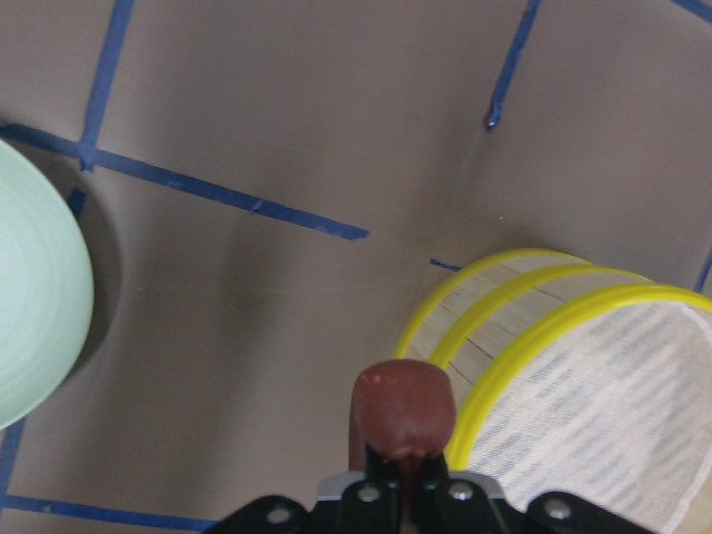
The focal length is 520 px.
Which has more distance from the camera: the spot at (327, 155) or the spot at (267, 483)?
a) the spot at (327, 155)
b) the spot at (267, 483)
b)
How far is the spot at (327, 155) to the spot at (394, 238)?
a) 4.9 cm
b) 11.9 cm
c) 18.5 cm
d) 7.7 cm
d)
How far does the spot at (563, 88) lie from the point of view of this shot?
a) 65.9 cm
b) 37.2 cm
b)
